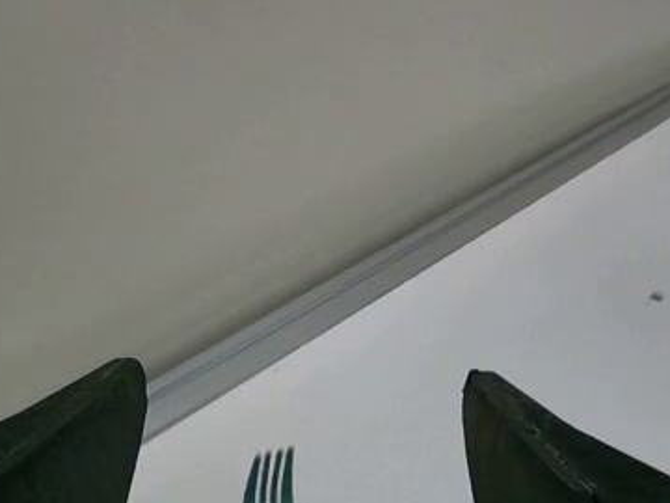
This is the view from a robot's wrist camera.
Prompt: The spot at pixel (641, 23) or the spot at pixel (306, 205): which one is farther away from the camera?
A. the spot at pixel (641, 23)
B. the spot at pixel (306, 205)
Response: A. the spot at pixel (641, 23)

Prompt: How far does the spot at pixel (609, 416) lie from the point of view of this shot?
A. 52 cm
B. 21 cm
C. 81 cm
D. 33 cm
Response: A. 52 cm

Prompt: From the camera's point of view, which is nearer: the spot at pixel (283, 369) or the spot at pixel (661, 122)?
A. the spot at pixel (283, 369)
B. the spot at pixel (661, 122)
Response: A. the spot at pixel (283, 369)

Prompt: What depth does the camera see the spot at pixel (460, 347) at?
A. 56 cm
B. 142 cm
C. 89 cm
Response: A. 56 cm

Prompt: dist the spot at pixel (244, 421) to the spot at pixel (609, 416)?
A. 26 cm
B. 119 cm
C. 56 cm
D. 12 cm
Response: A. 26 cm

